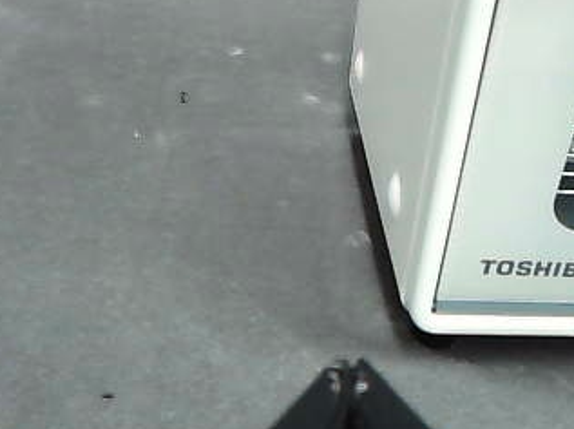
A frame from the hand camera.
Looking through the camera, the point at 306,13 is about 615mm away.
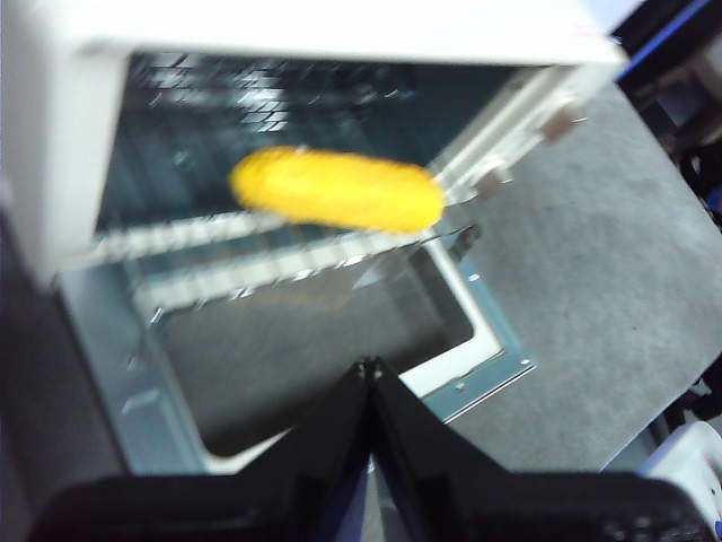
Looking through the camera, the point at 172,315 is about 318mm away.
